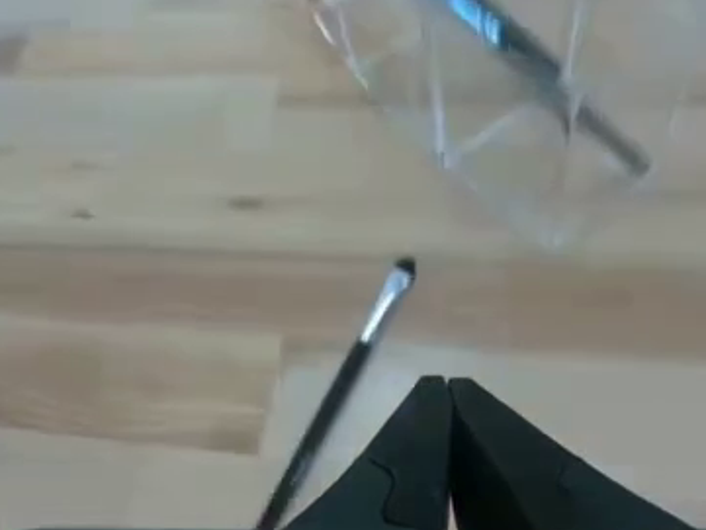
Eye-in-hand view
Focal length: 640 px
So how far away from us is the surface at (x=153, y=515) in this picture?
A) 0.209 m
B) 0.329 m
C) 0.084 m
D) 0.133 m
A

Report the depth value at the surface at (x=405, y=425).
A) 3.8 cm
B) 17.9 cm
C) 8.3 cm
C

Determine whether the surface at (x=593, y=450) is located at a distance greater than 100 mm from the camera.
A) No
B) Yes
B

